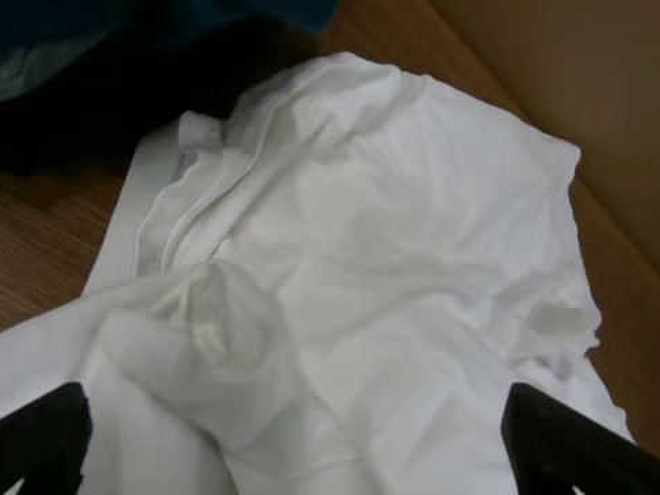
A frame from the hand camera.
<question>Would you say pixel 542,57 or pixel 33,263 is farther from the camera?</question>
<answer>Pixel 542,57</answer>
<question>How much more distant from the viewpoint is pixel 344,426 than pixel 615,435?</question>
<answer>12.9 centimetres</answer>
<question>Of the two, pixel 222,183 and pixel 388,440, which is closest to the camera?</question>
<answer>Pixel 222,183</answer>
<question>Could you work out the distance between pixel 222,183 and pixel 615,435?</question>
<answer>14.2 centimetres</answer>
